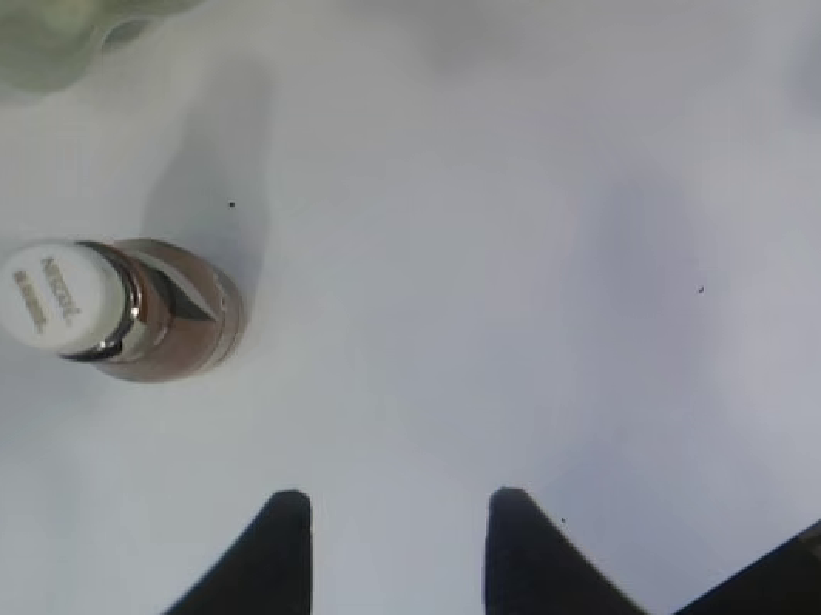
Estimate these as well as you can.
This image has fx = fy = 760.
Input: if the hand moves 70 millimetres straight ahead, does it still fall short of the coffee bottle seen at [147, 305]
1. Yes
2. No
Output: 1.
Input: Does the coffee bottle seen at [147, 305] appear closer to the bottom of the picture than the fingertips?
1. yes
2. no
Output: 2.
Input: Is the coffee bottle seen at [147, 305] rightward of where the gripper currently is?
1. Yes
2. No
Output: 2.
